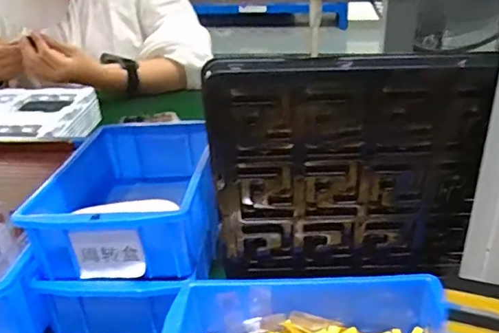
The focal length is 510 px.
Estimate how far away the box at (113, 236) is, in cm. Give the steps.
Edge pixels: (11, 216), (217, 216)
Actual size ≈ 18.9 cm
Size in pixels = 217 - 11 = 206 px
Depth = focal length · actual size / size in pixels = 510 · 18.9 / 206 = 46.8 cm
